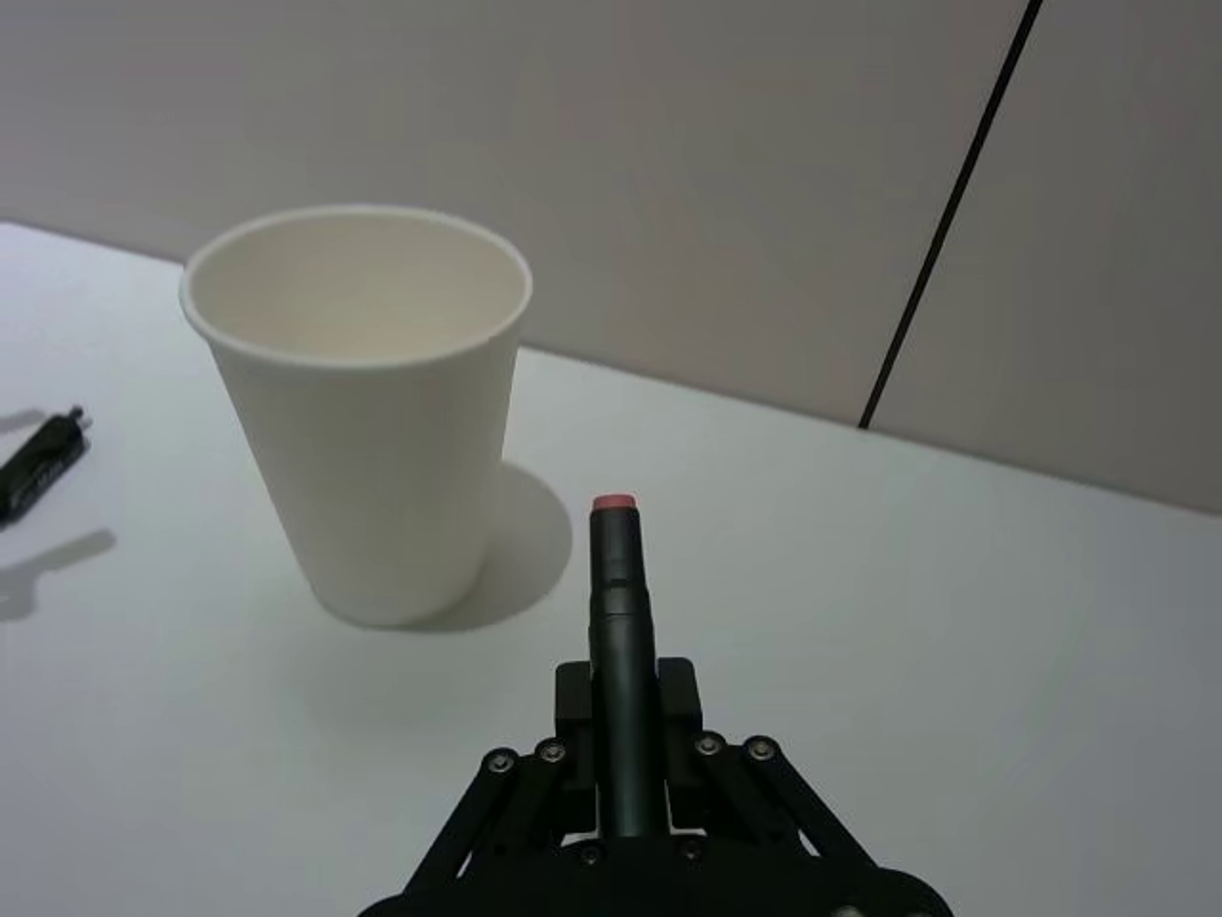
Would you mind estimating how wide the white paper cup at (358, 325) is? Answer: 78 mm.
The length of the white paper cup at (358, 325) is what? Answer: 123 mm.
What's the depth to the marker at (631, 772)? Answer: 140 mm.
